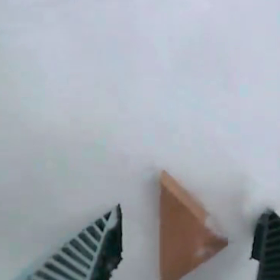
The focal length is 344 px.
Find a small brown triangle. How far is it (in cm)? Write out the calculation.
Position in the image: (184, 230)
Edges: (160, 230), (220, 230)
Size in the image = 220 − 160 = 60 px
Real size ≈ 2.2 cm
Distance = focal length × real size / size in the image = 344 × 2.2 / 60 = 12.6 cm
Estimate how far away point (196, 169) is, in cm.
12.2
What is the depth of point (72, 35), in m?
0.116
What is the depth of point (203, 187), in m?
0.123
